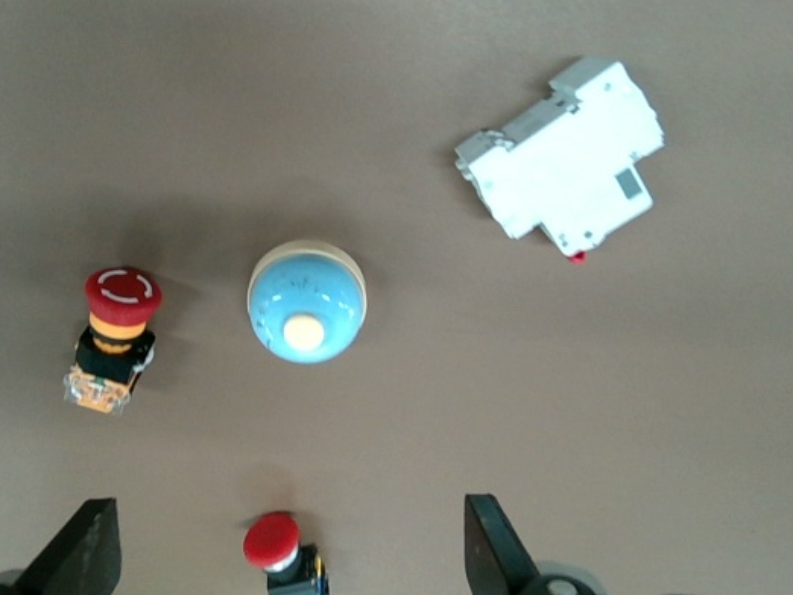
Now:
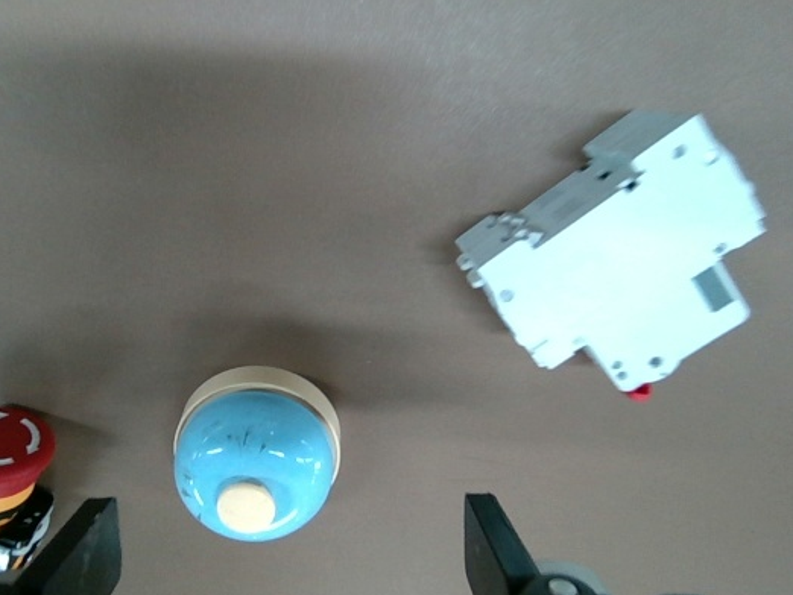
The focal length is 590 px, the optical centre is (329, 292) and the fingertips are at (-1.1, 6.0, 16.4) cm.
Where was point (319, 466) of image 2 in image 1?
[352, 312]
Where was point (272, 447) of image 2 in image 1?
[322, 292]
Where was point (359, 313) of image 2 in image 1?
[383, 202]
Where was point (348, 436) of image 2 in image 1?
[372, 294]
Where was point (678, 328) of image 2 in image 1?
[603, 210]
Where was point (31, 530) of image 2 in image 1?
[143, 356]
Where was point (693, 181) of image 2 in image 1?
[616, 107]
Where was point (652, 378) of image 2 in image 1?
[586, 247]
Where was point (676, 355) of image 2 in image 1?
[603, 231]
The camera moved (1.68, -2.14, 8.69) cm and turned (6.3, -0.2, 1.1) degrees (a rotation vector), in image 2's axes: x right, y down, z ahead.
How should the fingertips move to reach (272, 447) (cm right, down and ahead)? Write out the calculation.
Match in image 1: (322, 292)
Lens distortion: small
With the camera's turn undone = (322, 292) rotated by (-6.3, 0.2, -1.1) degrees = (325, 357)
Shift in y = 357 - 447 = -90 px
Pixels from centre = 357 - 292 = 65 px
Depth = (focal length × move down - pixels from centre × move ahead) / shift = (590 × (-2.14) - 65 × 8.69) / (-90) = (-1262.6 - 564.85) / (-90) = -1827.45 / (-90) = 20.3 cm
Right of the camera = (x - centre x) × depth / focal length = (272 - 329) × 20.3 / 590 = -2.0 cm
Down from the camera = (y - centre y) × depth / focal length = (447 - 292) × 20.3 / 590 = 5.3 cm
From the fingertips = (right, down, depth) - fingertips = (-2.0, 5.3, 20.3) - (-1.1, 6.0, 16.4) = (-0.9, -0.7, 3.9) cm
Would the fingertips close on that exact spot? no
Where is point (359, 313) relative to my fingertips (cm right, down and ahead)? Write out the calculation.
Match in image 1: (383, 202)
Lens distortion: small
With the camera's turn undone = (383, 202) rotated by (-6.3, 0.2, -1.1) degrees = (383, 267)
Shift in y = 267 - 313 = -46 px
Pixels from centre = 267 - 292 = -25 px
Depth = (focal length × move down - pixels from centre × move ahead) / shift = (590 × (-2.14) - (-25) × 8.69) / (-46) = (-1262.6 - (-217.25)) / (-46) = -1045.35 / (-46) = 22.7 cm
Right of the camera = (x - centre x) × depth / focal length = (359 - 329) × 22.7 / 590 = 1.2 cm
Down from the camera = (y - centre y) × depth / focal length = (313 - 292) × 22.7 / 590 = 0.8 cm
From the fingertips = (right, down, depth) - fingertips = (1.2, 0.8, 22.7) - (-1.1, 6.0, 16.4) = (2.3, -5.2, 6.3) cm
Would the fingertips close on that exact spot? no
